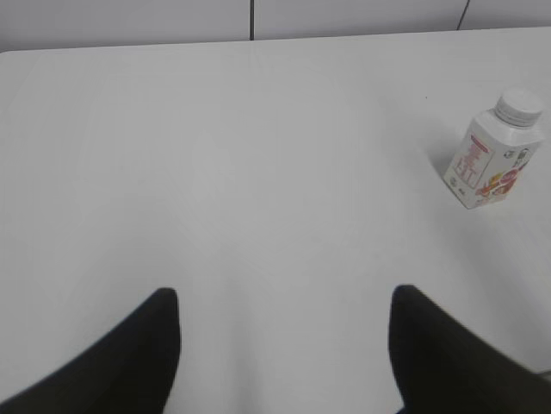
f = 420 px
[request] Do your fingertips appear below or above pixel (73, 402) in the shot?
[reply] above
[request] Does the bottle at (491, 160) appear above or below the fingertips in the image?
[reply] above
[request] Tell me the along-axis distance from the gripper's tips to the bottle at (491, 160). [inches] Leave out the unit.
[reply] 12.5
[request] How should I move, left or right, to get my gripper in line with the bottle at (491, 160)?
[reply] right
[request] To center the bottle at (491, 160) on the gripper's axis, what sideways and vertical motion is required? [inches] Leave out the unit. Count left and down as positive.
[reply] [-8.4, 1.9]
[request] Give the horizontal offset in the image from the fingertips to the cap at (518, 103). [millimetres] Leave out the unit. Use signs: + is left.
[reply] -230
